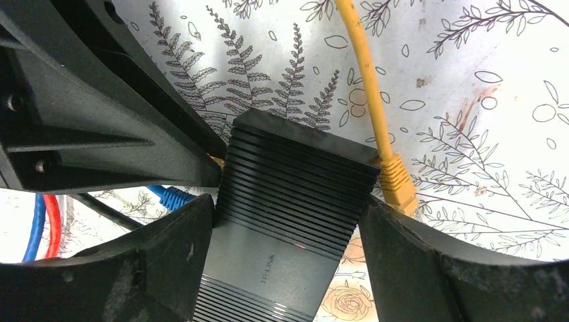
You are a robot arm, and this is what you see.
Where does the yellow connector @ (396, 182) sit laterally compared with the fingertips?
The horizontal offset in the image from the tool tip to the yellow connector @ (396, 182) is 5 cm right.
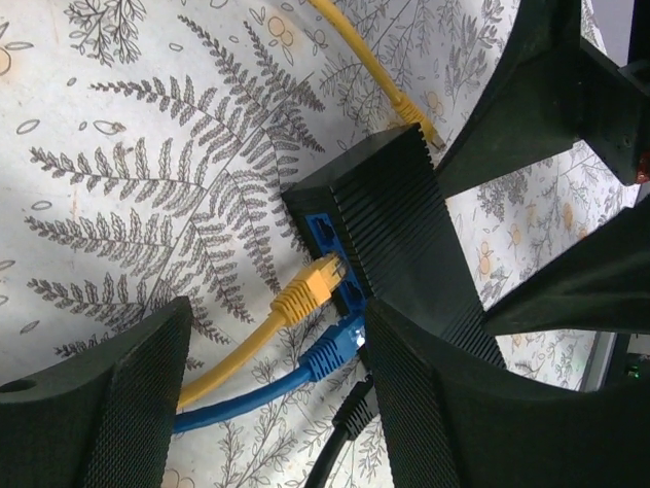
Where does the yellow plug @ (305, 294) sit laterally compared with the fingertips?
The horizontal offset in the image from the tool tip to the yellow plug @ (305, 294) is 1 cm right.
